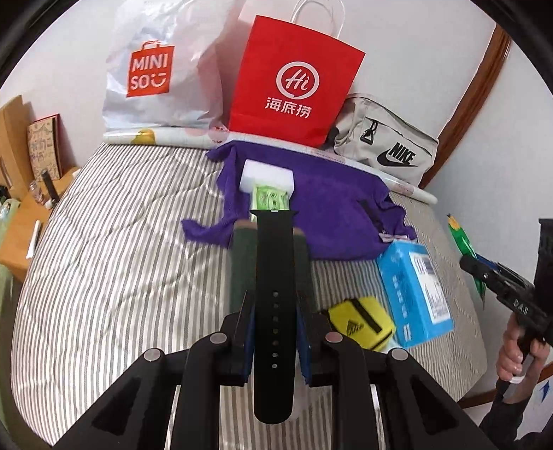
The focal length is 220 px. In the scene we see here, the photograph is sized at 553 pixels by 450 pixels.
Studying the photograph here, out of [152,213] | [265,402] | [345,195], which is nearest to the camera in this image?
[265,402]

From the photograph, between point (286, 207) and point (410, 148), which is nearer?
point (286, 207)

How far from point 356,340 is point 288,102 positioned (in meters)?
0.430

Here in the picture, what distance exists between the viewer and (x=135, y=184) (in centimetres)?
28.5

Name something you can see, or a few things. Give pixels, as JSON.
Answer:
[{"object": "curved brown wooden headboard rail", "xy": [468, 98]}, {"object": "light wooden bedside table", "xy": [22, 240]}]

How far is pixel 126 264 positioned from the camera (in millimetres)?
208

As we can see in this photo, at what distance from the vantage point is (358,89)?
1.582 ft

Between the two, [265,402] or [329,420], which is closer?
[265,402]

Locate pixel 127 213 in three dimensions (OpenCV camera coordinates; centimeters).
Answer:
(-20.6, -2.0, 25.1)

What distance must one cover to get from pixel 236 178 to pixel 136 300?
0.700 ft

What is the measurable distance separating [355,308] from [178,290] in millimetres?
208

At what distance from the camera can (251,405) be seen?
6.15 inches

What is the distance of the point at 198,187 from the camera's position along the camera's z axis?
0.317 m

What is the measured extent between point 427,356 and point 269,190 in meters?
0.369

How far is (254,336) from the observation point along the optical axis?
9.1 cm

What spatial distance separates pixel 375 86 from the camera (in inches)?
18.60

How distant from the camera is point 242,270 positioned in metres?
0.184

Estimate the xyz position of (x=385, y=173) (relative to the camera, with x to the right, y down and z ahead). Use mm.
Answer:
(273, -134, 489)
